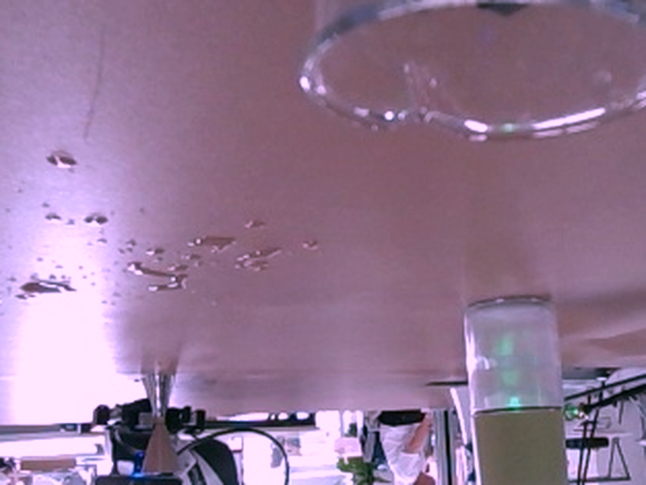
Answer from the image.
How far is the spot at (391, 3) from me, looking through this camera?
about 11.0cm
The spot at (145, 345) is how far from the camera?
about 74.6cm
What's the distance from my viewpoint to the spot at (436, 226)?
about 40.2cm
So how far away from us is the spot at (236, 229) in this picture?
about 40.3cm
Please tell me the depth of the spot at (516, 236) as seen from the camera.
about 42.3cm
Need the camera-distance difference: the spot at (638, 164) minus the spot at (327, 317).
about -31.6cm
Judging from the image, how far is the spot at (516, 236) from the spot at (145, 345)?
about 43.0cm
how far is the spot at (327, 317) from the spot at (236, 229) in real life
about 24.9cm
